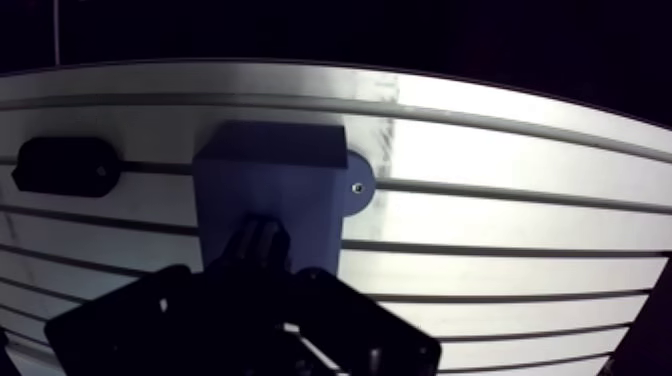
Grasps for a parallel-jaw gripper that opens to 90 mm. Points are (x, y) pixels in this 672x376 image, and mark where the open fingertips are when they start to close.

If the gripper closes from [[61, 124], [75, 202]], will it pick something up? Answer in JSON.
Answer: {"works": true}

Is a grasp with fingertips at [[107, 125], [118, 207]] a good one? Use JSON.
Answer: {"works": false, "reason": "slips"}

